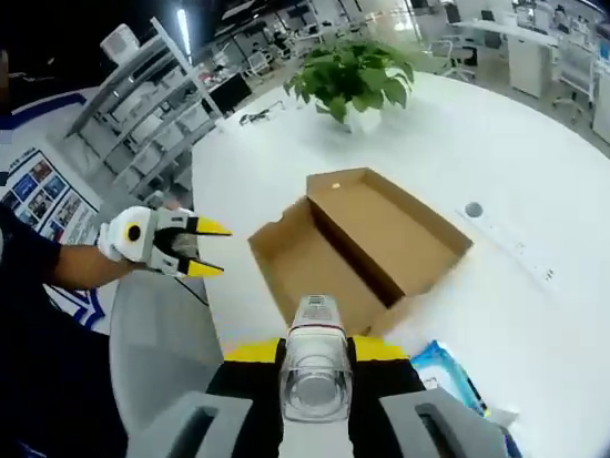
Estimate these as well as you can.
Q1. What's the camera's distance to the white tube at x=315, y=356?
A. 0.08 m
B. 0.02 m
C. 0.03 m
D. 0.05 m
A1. A

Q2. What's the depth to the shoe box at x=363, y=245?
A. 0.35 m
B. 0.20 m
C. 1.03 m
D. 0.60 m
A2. A

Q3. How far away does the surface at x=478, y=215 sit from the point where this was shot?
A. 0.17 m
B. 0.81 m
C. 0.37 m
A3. C

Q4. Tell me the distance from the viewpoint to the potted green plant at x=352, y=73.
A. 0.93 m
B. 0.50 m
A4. B

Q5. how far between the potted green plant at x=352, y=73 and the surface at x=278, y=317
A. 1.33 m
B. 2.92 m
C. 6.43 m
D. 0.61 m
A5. D

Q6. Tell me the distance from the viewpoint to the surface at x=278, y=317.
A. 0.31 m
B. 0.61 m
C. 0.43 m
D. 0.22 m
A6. C

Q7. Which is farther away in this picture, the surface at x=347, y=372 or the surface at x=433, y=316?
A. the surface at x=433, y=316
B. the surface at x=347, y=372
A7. A

